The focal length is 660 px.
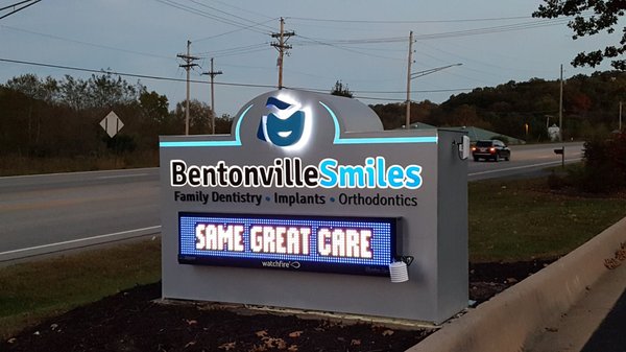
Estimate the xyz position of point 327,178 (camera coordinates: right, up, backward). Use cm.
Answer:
(12, -2, -576)

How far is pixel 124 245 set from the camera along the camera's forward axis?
37.5 feet

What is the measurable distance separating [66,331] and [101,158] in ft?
127

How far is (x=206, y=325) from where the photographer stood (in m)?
5.61

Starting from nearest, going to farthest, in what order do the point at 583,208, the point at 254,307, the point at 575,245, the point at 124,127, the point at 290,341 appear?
the point at 290,341
the point at 254,307
the point at 575,245
the point at 583,208
the point at 124,127

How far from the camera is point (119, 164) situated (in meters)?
41.0

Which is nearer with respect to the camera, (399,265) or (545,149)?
(399,265)

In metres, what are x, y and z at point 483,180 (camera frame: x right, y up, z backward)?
(7.51, -0.18, -28.92)

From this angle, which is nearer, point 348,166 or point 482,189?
point 348,166

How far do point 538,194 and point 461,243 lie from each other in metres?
15.5

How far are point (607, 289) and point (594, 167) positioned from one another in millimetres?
14147

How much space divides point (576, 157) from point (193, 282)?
5150 centimetres

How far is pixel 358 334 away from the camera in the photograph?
5234mm

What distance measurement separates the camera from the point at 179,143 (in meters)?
6.39

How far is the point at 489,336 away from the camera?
16.1 feet

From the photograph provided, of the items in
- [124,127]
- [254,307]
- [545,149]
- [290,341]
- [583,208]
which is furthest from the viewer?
[545,149]

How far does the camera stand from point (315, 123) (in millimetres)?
5840

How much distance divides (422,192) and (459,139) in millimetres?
814

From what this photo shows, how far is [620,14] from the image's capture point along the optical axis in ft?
59.2

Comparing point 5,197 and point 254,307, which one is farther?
point 5,197

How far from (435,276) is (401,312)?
446mm

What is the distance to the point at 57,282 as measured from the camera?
8711 millimetres

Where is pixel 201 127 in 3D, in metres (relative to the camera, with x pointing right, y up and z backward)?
(-12.49, 5.40, -73.88)
